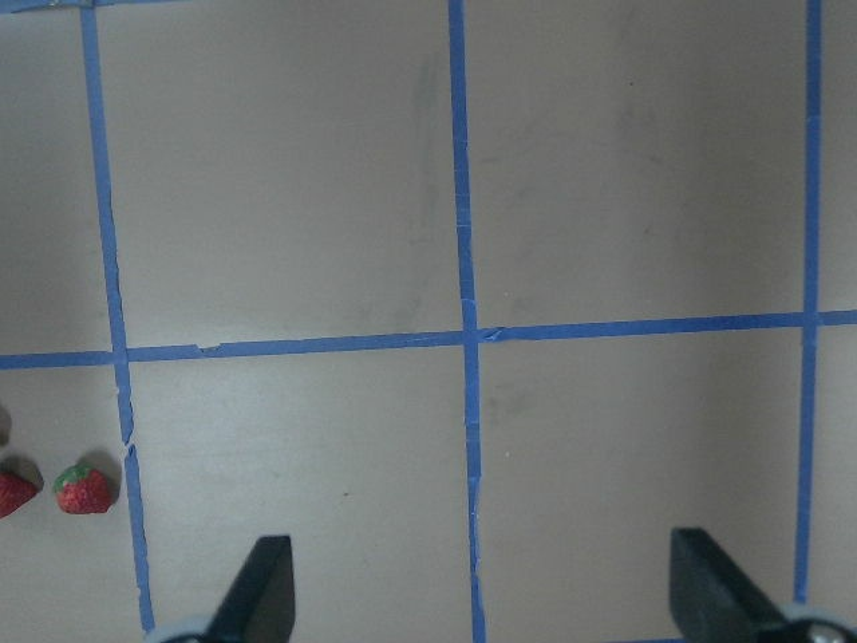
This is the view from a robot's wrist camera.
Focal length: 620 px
- Estimate how far the small red strawberry located at 82,488 sits to the left or right of the gripper tips. (Unit: centimetres) Use signs: + is right.
= -25.1
- Forward distance along the gripper's axis, fingertips to the small red strawberry located at 82,488, in centimetres?
= 25.0
